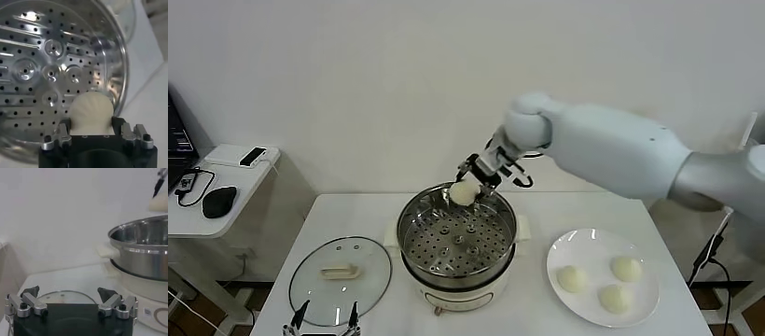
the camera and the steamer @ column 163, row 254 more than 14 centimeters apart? Yes.
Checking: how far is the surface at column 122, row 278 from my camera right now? 39.9 centimeters.
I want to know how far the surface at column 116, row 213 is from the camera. 70.5 centimeters.
